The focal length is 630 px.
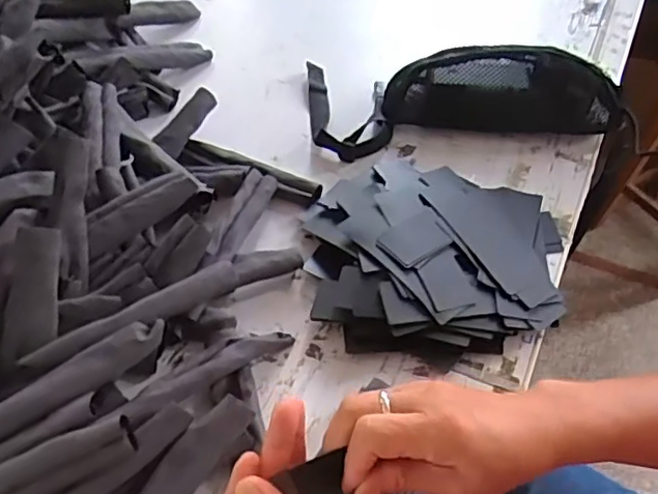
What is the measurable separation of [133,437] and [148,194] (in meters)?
0.225

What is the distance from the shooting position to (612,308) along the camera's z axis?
58.93 inches

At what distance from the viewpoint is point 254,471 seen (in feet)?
1.140

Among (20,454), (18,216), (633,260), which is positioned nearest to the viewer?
(20,454)

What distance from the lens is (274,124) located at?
779 millimetres

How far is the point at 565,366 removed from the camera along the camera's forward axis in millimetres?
1417

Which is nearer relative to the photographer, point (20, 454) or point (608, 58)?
point (20, 454)

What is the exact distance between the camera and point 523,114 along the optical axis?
79.1 cm

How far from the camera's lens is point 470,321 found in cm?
56.4

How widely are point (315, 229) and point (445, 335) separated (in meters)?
0.181

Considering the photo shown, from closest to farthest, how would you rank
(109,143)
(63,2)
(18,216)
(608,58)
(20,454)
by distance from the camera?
(20,454), (18,216), (109,143), (63,2), (608,58)

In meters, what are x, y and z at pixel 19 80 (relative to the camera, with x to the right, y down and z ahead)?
(-0.282, -0.153, 0.610)

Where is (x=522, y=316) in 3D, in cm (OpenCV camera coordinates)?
(18.2, 6.5, 56.9)

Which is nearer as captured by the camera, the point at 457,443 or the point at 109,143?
the point at 457,443

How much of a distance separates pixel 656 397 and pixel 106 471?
38.3 centimetres

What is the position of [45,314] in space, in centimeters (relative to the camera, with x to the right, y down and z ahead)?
(-22.7, 5.5, 53.1)

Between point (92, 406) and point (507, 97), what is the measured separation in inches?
22.57

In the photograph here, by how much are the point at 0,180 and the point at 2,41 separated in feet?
0.601

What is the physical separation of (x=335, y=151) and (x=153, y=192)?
230 millimetres

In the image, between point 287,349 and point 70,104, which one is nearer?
point 287,349

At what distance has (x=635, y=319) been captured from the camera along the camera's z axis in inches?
58.66

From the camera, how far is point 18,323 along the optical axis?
52.5 cm

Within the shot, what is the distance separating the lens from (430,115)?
0.803 m
